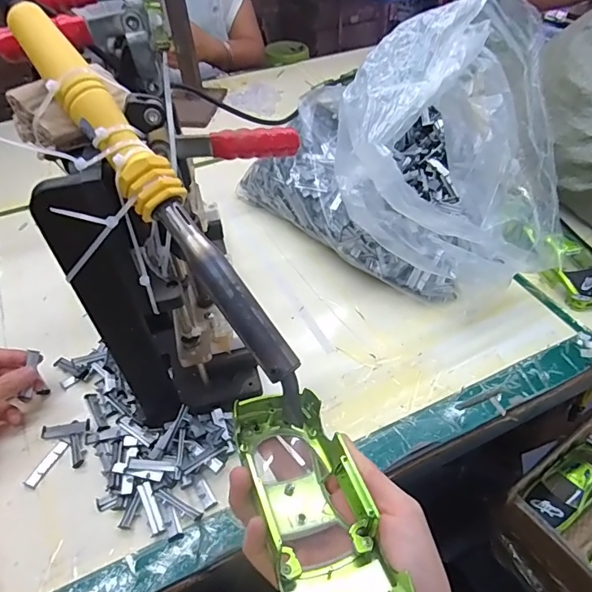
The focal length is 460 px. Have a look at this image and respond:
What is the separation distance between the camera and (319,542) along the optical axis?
22.9 cm

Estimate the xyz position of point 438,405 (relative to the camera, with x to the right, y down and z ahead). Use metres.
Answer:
(0.130, 0.101, 0.404)

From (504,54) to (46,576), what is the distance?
62.1 centimetres

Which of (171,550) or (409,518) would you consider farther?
(171,550)

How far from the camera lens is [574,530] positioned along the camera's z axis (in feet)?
1.520

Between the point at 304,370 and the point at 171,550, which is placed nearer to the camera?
the point at 171,550

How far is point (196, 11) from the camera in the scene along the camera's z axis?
43.42 inches

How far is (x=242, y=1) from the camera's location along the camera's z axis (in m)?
1.118

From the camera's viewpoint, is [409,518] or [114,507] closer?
[409,518]

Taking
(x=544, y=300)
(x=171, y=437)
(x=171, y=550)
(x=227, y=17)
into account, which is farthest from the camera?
(x=227, y=17)

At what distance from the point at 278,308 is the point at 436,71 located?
268 mm

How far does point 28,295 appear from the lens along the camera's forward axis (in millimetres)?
544

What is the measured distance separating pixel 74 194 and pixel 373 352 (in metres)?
0.302

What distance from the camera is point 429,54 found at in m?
0.406

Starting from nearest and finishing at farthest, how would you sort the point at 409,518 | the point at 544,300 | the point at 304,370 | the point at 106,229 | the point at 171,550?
the point at 409,518 < the point at 106,229 < the point at 171,550 < the point at 304,370 < the point at 544,300

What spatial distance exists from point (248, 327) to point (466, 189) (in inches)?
13.31

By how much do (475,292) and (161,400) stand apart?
32.9cm

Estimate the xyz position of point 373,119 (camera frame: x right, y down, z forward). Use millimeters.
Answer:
(62, -138, 374)

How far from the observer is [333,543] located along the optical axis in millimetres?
229

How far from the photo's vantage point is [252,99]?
906mm

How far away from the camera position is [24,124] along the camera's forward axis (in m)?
0.274

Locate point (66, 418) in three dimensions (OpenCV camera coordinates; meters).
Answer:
(-0.209, 0.114, 0.421)

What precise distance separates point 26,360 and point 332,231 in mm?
326
